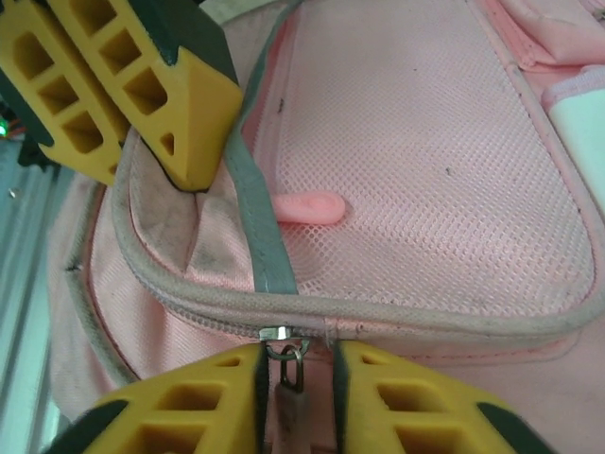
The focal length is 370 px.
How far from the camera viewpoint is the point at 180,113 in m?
0.101

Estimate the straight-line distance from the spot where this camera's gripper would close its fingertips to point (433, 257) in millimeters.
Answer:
42

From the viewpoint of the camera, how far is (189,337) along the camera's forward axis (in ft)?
0.342

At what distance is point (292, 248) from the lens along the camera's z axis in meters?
0.103

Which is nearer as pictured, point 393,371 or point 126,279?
point 393,371

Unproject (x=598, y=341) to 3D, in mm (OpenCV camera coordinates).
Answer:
(83, 33, 103)

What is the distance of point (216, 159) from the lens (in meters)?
0.119

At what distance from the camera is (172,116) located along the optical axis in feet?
0.334

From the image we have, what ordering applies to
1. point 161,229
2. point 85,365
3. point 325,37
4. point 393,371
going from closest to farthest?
point 393,371 < point 161,229 < point 85,365 < point 325,37

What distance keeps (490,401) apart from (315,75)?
133mm

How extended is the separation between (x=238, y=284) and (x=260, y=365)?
0.019m

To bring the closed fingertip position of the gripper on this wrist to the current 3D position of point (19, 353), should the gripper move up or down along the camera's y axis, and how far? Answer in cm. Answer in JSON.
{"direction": "down", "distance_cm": 5.2}

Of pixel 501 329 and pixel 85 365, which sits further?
pixel 85 365

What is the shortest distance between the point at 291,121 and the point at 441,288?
0.269 feet

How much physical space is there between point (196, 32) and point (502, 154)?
10.1cm

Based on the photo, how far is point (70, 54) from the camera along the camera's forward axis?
10.0 centimetres

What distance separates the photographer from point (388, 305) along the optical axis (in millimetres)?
82

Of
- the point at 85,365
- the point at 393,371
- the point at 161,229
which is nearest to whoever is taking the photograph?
the point at 393,371

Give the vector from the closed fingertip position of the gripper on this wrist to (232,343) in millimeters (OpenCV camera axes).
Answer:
(-19, -2, 7)

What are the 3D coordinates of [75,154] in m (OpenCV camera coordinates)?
(-0.066, -0.021, 0.109)

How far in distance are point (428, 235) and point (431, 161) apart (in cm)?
3.0

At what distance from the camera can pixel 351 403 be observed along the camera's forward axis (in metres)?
0.069

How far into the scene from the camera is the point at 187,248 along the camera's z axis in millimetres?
97

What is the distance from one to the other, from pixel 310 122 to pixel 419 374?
9.4 centimetres

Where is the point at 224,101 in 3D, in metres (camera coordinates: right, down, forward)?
(-0.023, -0.037, 0.113)

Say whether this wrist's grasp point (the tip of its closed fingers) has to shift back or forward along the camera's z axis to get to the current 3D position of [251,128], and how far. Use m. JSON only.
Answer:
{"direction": "forward", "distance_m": 0.043}

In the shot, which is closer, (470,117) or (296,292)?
(296,292)
